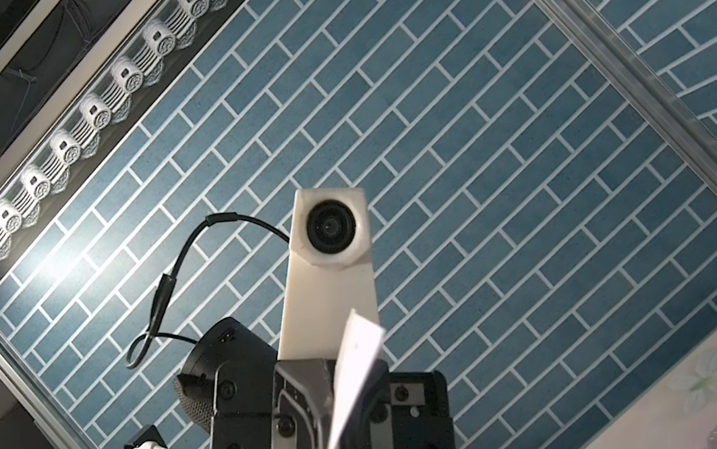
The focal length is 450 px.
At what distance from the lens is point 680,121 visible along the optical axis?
0.73 meters

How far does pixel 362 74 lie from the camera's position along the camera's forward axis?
0.74m

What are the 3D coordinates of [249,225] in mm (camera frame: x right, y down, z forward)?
(-180, 5, 726)

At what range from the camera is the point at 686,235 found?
0.75 meters

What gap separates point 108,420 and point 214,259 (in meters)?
0.33

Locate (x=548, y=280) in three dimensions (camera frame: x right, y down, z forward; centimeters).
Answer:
(28.8, 8.5, 74.0)

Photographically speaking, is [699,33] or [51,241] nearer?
[699,33]

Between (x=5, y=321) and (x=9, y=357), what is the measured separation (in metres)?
0.06

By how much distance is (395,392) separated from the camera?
0.19 meters

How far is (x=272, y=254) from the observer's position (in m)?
0.72

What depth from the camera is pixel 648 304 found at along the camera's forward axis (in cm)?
74.1

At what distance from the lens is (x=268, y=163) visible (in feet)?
2.41

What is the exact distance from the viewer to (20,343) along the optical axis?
0.72m

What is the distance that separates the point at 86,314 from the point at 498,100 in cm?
74.6

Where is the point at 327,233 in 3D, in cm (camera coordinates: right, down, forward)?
(-1.4, 0.4, 18.7)

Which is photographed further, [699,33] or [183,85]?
[183,85]

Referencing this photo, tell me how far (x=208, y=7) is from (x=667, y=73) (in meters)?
0.68

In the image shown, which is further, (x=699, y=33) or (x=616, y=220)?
(x=616, y=220)

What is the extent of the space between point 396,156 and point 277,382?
581mm

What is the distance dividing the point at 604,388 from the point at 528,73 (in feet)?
1.53

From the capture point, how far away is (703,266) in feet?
2.44
